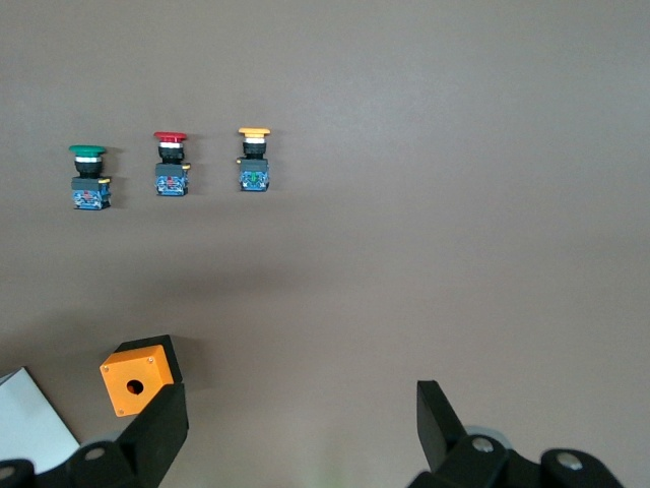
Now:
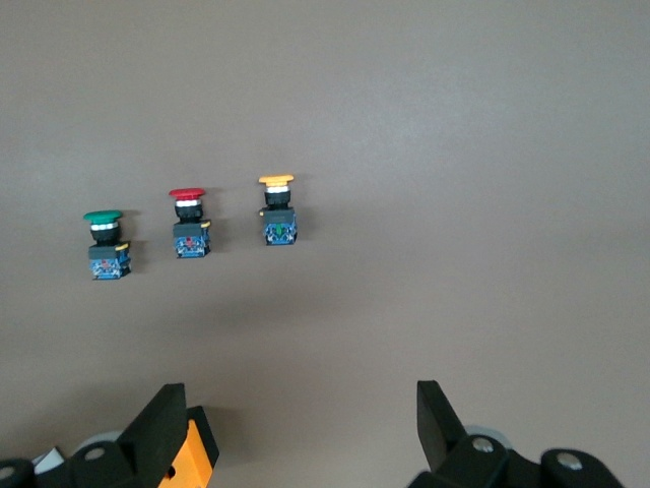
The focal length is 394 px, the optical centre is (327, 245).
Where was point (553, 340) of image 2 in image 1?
[480, 294]
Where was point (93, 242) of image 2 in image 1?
[77, 173]
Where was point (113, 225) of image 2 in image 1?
[97, 159]
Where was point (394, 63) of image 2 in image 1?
[368, 38]
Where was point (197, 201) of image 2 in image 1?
[180, 144]
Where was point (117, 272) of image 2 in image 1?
[98, 204]
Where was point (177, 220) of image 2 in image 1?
[159, 160]
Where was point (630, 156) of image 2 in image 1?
[555, 143]
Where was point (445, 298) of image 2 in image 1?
[394, 251]
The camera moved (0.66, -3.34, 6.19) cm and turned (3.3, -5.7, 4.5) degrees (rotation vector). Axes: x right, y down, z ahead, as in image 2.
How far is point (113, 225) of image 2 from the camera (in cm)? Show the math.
In image 1: (97, 159)
Lens distortion: small
With the camera's turn undone = (97, 159) rotated by (-3.3, 5.7, -4.5) degrees = (144, 202)
Parallax in x = 144 - 113 = 31 px
Pixels from centre = 144 - 327 = -183 px
Depth = (focal length * move right - pixels from centre * move ahead) / parallax = (394 * 0.66 - (-183) * 6.19) / 31 = (260.04 - (-1132.77)) / 31 = 1392.81 / 31 = 44.9 cm
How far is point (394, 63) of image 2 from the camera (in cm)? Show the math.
In image 1: (368, 38)
Lens distortion: small
With the camera's turn undone = (368, 38) rotated by (-3.3, 5.7, -4.5) degrees = (391, 60)
Parallax in x = 391 - 394 = -3 px, too small to triangulate
Depth ≈ 43.2 cm
